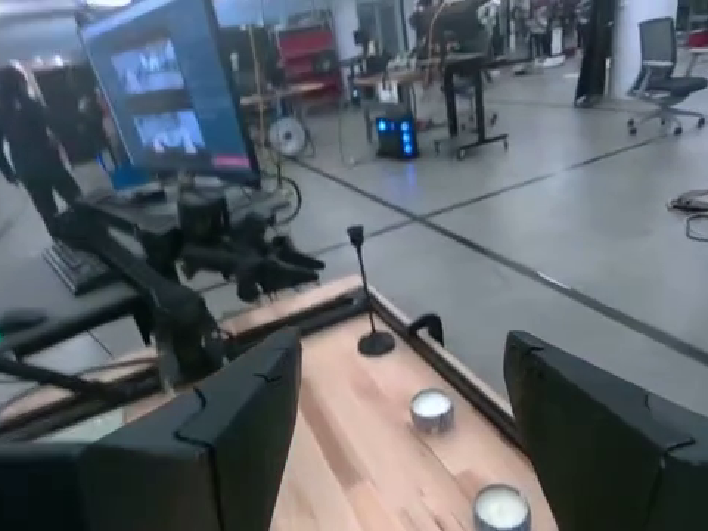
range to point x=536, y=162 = 4.49 m.
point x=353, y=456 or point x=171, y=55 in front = Point x=353, y=456.
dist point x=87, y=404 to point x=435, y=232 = 2.91 m.
